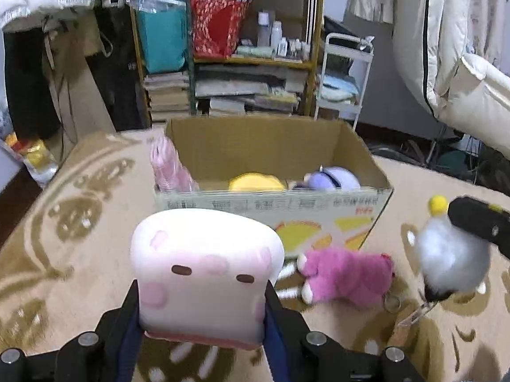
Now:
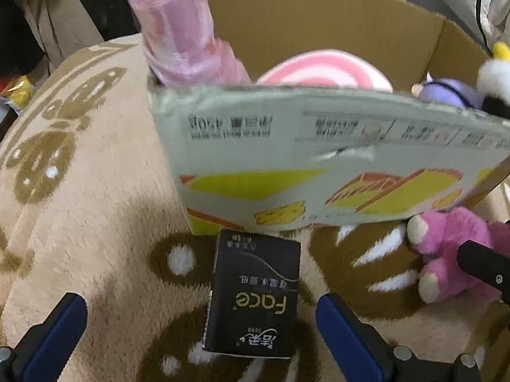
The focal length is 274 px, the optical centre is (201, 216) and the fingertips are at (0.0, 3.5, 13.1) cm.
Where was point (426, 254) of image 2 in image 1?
[307, 275]
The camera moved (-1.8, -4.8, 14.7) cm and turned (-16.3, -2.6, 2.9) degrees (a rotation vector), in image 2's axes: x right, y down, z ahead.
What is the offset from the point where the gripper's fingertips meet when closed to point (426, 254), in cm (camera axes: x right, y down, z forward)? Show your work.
Same point in image 1: (307, 275)
Lens distortion: too large to triangulate
Estimated depth ~ 13.8 cm
Right of the camera ~ 15.3 cm
Down from the camera ~ 2.5 cm
From the fingertips = (right, down, depth) - fingertips = (15.3, 2.5, 13.8) - (0.0, 3.5, 13.1) = (15.3, -1.0, 0.7) cm
Between the fingers? no
